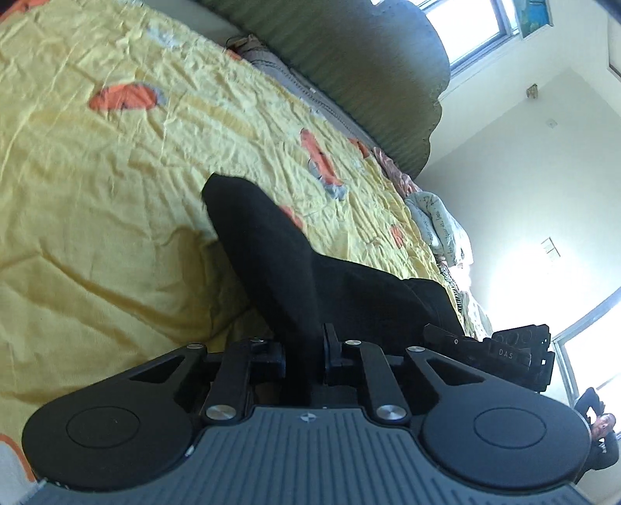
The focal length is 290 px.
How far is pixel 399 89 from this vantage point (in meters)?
1.504

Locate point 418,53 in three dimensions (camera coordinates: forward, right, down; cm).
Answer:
(128.4, 65.6, -121.7)

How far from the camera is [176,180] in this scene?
0.679 ft

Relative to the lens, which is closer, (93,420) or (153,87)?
(93,420)

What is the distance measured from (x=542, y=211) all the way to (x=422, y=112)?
3.935 ft

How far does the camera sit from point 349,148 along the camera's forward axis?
31.84 inches

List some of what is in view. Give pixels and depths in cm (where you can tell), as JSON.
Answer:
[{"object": "black pants", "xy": [294, 280]}, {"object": "yellow bedspread", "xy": [97, 186], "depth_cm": 14.5}, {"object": "green padded headboard", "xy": [349, 58], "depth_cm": 125.5}]

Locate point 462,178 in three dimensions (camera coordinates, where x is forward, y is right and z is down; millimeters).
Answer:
(2143, 1325, -707)

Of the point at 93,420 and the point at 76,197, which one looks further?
the point at 76,197

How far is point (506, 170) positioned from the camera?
188.6 centimetres

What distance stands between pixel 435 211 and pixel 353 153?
0.513m

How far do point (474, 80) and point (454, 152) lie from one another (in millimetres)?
755

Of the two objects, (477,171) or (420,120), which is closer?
(420,120)

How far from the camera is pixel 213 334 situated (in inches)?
6.38

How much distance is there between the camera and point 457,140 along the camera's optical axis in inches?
83.23

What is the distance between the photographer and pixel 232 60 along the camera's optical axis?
0.498m

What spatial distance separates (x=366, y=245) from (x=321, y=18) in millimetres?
1260

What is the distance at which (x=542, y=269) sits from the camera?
1.609 meters
